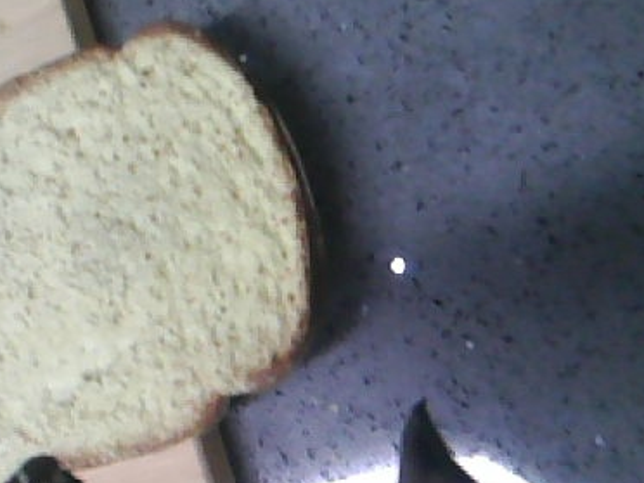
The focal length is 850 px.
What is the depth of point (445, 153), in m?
0.232
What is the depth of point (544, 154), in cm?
22.2
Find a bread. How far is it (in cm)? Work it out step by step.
Location: (80, 260)
Opposite edges: (9, 83), (153, 447)
Apparent size = sqrt((153 - 9)^2 + (447 - 83)^2) = 391 px
Real size: about 11.1 cm
Depth = focal length * real size / apparent size = 850 * 11.1 / 391 = 24.1 cm
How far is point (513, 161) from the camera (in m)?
0.225
